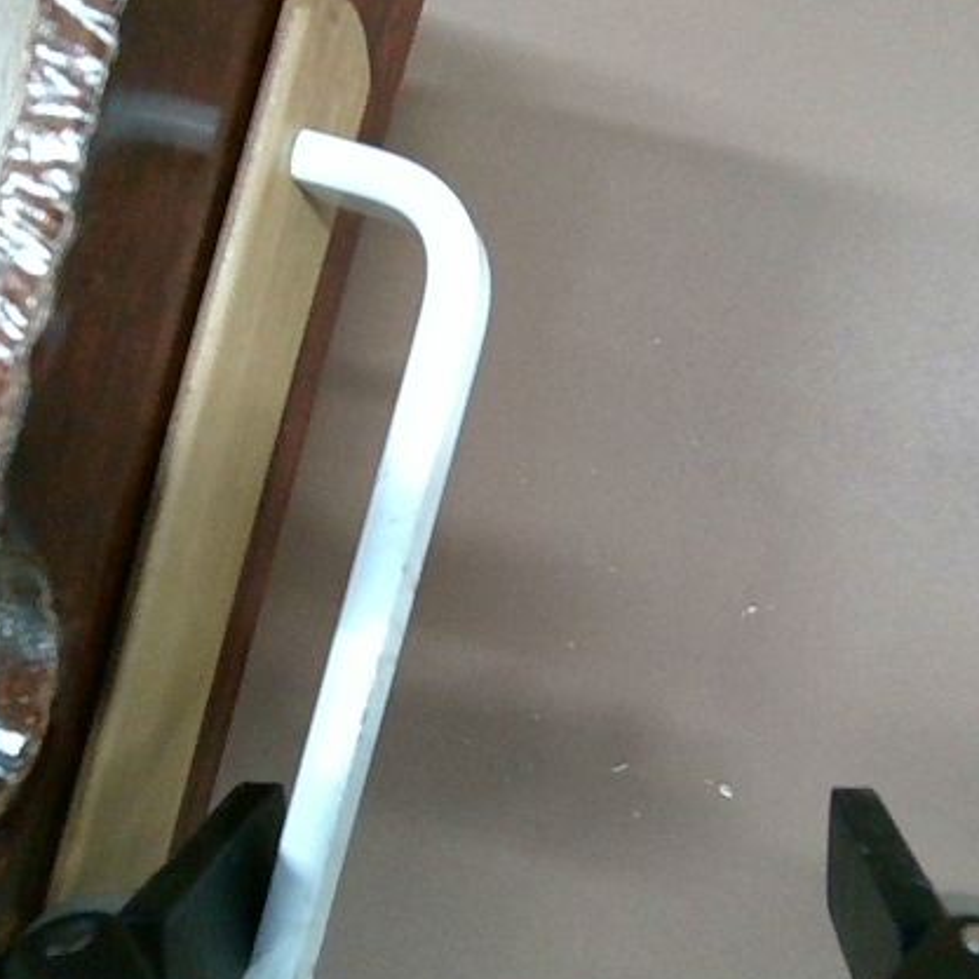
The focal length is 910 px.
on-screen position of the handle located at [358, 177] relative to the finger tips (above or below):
Above
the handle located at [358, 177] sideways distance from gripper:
Left by 0.03 m
